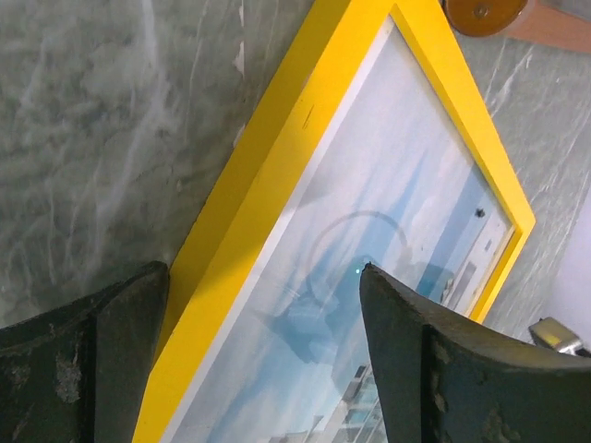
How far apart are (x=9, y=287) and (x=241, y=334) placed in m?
0.092

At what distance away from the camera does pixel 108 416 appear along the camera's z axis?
0.096 meters

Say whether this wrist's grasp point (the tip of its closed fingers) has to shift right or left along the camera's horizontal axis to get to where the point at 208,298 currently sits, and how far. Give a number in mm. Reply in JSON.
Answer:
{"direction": "left", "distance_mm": 19}

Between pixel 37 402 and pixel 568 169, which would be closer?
pixel 37 402

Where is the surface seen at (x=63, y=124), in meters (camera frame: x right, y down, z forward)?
(-0.067, -0.028, 0.111)

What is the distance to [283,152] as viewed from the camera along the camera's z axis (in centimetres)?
14.7

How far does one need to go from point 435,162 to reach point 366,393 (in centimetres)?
16.8

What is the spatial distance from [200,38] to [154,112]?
0.029m

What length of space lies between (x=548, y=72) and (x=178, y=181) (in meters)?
0.336

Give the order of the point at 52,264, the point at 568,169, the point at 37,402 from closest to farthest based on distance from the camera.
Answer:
the point at 37,402, the point at 52,264, the point at 568,169

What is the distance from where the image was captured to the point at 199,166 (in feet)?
0.480

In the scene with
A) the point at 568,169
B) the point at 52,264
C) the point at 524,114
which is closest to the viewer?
the point at 52,264

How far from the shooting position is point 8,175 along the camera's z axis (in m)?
0.106

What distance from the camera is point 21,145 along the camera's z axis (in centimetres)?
10.6

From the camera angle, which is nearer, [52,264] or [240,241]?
[52,264]

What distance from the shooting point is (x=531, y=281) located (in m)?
0.552

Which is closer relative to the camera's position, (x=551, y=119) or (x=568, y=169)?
(x=551, y=119)

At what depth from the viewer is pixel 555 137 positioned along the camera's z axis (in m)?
0.407

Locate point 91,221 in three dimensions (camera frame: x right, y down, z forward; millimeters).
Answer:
(-66, 0, 126)

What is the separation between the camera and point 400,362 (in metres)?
0.100

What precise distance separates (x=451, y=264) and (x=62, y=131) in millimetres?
276

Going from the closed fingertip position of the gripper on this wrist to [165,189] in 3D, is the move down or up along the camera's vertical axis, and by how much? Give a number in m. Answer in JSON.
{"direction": "up", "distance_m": 0.030}

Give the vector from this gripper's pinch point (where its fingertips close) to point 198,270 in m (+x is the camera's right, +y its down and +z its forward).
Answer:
(-0.023, -0.001, -0.006)

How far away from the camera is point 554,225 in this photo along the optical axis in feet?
1.746

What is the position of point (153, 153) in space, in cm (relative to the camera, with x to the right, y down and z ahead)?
(-4.8, -2.3, 13.3)

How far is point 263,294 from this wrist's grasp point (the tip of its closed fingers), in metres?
0.032

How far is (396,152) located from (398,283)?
0.109 metres
